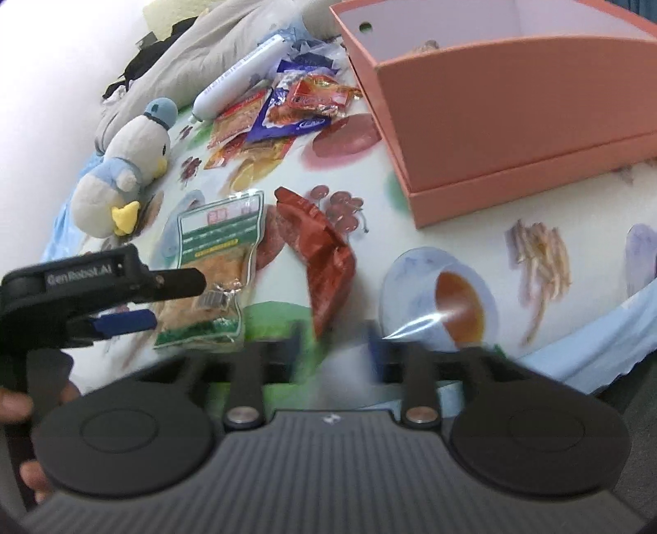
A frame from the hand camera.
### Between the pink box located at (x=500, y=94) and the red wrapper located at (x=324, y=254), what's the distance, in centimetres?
13.0 cm

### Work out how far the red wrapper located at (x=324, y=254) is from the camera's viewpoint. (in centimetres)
16.0 cm

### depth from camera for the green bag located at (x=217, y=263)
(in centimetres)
24.6 cm

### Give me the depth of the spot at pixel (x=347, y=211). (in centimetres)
24.5 cm

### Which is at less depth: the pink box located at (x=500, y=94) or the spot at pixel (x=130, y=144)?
the pink box located at (x=500, y=94)

